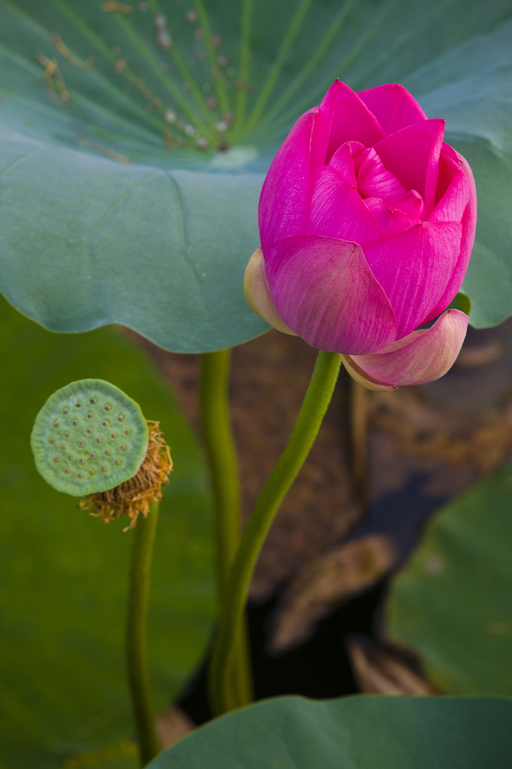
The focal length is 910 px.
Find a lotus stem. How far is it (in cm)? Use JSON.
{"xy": [265, 520], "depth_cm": 40.9}
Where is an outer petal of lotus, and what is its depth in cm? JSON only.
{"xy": [329, 295], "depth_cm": 32.7}
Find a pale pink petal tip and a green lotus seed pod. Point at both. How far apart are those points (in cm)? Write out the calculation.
Pale pink petal tip: at (418, 353), depth ~ 34.3 cm
Green lotus seed pod: at (88, 438), depth ~ 36.8 cm
Offset in the image plane ~ 13.4 cm
Depth offset = 36.8 - 34.3 = 2.5 cm
Straight-line distance = sqrt(offset in the image plane**2 + depth offset**2) = sqrt(13.4**2 + 2.5**2) = 13.6 cm
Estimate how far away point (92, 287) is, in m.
0.459
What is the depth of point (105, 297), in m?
0.456
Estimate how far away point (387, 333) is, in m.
0.335
